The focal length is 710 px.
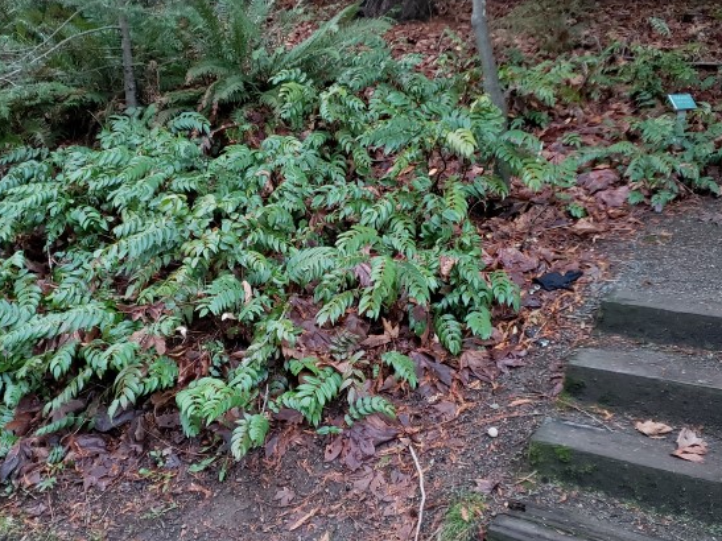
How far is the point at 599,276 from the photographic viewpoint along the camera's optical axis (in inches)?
177

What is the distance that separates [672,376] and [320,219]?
2.19 m

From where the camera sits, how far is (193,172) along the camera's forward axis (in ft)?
16.3

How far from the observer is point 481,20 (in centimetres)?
538

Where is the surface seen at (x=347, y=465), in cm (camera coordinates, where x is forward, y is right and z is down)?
(356, -7, 97)

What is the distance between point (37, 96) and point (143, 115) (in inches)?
34.7

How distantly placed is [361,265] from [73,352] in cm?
166

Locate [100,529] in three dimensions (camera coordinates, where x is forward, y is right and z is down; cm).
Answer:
(343, -129, 129)

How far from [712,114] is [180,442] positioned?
483 centimetres

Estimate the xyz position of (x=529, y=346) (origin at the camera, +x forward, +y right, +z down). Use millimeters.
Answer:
(4121, 945, 428)

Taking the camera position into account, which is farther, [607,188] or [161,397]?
[607,188]

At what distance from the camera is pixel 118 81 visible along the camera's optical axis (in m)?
5.98

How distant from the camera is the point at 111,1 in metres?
5.19

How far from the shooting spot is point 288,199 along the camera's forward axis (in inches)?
179

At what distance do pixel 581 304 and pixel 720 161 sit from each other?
6.78 ft

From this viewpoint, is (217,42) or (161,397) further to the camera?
(217,42)

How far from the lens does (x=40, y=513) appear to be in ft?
11.6

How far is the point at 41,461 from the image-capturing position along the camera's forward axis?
12.2 ft

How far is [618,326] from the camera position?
162 inches

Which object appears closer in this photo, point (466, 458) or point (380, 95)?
point (466, 458)

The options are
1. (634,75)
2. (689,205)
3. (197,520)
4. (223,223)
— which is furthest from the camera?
(634,75)

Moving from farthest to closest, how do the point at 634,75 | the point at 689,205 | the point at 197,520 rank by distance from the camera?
1. the point at 634,75
2. the point at 689,205
3. the point at 197,520

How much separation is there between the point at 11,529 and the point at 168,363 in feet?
3.71
